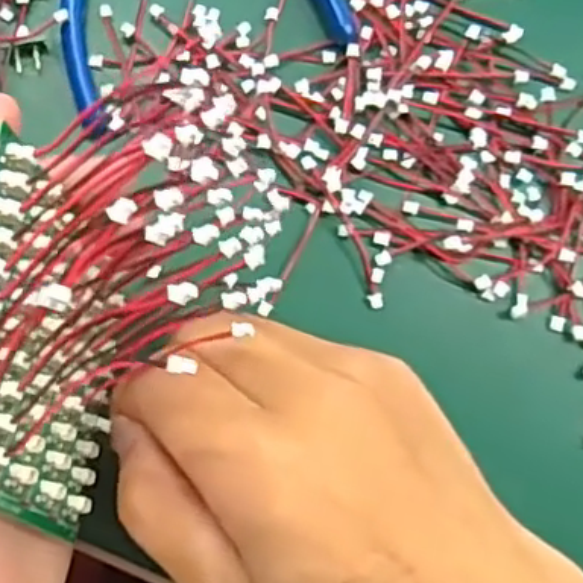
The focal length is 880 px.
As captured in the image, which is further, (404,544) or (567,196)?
(567,196)

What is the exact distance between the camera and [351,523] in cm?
21.1

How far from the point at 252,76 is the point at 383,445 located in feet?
0.479

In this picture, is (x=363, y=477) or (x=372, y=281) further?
(x=372, y=281)

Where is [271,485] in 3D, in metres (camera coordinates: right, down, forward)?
(-0.005, 0.042, 0.205)

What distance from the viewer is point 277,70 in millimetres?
318

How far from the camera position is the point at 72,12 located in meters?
0.295

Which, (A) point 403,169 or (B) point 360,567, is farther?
(A) point 403,169

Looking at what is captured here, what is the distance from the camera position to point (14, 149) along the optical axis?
0.661 feet

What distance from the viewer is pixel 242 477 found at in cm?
20.8

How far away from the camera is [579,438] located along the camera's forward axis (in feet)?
1.061

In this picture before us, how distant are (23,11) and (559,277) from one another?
0.688ft

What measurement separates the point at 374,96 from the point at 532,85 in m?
0.057

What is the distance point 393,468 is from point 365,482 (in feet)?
0.036

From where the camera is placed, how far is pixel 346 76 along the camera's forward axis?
1.039 ft

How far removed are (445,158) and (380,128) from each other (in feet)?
0.081

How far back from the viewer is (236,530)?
21.2 centimetres

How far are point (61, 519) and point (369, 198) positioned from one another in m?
0.150

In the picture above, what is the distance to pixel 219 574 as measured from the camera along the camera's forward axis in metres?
0.224

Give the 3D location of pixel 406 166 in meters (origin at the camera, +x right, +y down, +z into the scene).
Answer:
(0.039, -0.045, 0.319)

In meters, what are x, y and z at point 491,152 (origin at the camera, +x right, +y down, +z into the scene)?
(0.069, -0.050, 0.325)
